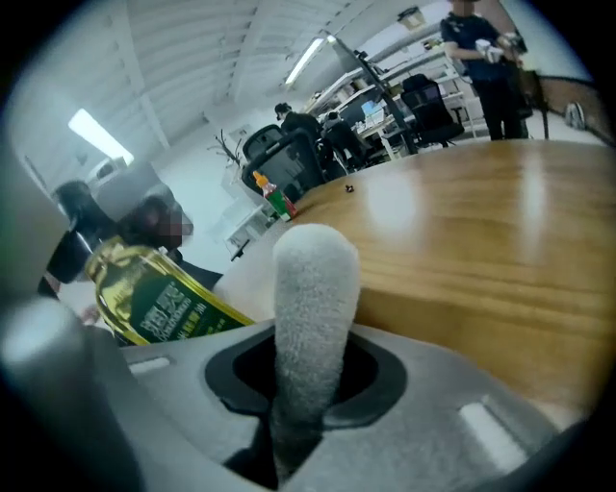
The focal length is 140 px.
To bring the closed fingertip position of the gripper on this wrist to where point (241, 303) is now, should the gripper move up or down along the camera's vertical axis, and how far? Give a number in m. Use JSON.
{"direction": "down", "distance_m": 0.056}

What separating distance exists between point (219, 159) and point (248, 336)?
3.092m

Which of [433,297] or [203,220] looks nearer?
[433,297]

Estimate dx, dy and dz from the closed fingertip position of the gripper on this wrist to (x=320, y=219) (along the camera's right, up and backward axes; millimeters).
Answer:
(29, 114, -209)

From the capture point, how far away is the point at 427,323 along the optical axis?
0.075 meters

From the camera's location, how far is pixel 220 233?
1991 millimetres

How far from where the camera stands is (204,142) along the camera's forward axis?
1971mm

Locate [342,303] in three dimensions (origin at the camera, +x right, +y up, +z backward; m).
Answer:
(0.018, -0.031, -0.076)

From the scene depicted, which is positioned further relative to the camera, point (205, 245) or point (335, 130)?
point (205, 245)

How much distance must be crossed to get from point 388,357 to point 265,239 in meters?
0.468

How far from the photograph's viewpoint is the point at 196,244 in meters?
2.128

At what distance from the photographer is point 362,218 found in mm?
216

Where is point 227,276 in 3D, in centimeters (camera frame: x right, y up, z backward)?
(-27.9, -9.9, -45.1)

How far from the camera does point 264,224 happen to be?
2213 mm

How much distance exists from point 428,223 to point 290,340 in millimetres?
168

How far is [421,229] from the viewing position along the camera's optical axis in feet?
0.431

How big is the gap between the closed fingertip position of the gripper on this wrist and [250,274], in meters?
0.262

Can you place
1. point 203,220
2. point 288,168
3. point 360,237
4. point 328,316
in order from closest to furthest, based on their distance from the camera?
1. point 328,316
2. point 360,237
3. point 288,168
4. point 203,220

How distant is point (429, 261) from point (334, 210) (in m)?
0.225

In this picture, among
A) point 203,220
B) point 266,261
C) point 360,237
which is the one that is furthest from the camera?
point 203,220

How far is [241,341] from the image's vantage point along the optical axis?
0.243 feet

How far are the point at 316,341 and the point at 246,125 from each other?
133.76 inches

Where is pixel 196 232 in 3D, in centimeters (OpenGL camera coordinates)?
(-192.8, 26.1, -211.3)

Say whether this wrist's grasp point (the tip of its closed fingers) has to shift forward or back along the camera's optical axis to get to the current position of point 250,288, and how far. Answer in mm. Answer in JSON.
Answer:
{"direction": "forward", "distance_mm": 170}

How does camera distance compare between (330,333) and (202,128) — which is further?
(202,128)

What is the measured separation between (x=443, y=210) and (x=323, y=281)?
159 millimetres

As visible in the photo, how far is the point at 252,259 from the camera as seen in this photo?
1.327 ft
